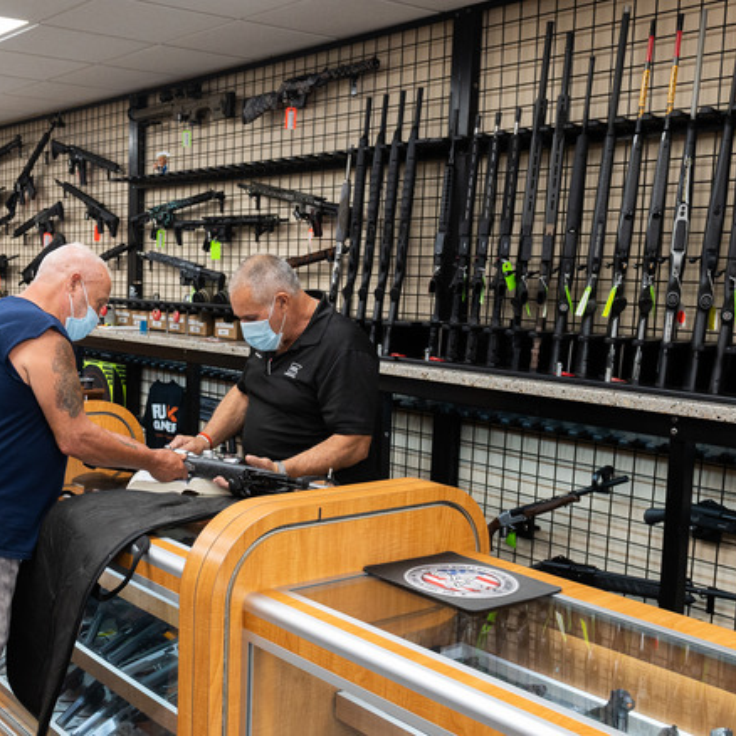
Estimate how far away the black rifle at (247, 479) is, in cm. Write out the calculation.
Edges: (186, 456), (307, 488)
True span: about 28.3 cm
Apparent span = sqrt((307 - 186)^2 + (488 - 456)^2) = 125 px
Focal length: about 890 px
Depth = focal length * true span / apparent span = 890 * 28.3 / 125 = 201.5 cm
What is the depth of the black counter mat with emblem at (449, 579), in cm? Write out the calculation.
Edges: (364, 567), (559, 591)
True span: about 34.4 cm
Apparent span = sqrt((559 - 364)^2 + (591 - 567)^2) = 196 px
Depth = focal length * true span / apparent span = 890 * 34.4 / 196 = 156.2 cm
